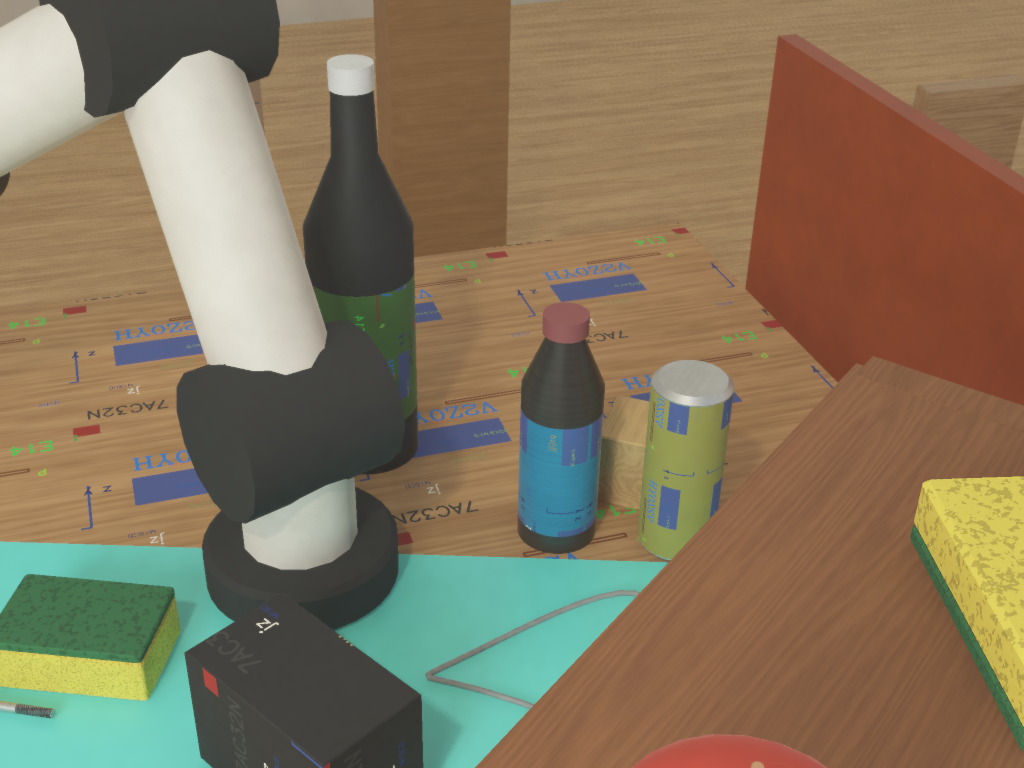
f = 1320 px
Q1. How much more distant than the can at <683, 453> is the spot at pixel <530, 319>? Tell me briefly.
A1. About 13 inches further away.

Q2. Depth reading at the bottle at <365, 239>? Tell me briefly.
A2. Roughly 35 inches from the viewpoint.

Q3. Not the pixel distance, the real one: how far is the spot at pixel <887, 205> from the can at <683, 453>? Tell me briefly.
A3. Around 17 inches, point to point.

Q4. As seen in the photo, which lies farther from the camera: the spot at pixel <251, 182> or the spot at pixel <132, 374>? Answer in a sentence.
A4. The farther one is the spot at pixel <132, 374>.

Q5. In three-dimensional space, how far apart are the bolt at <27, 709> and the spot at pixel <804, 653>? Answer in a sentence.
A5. I get 21 inches.

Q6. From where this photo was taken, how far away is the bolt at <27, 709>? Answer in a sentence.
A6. I'd estimate 30 inches.

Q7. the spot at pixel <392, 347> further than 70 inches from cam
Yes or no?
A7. no

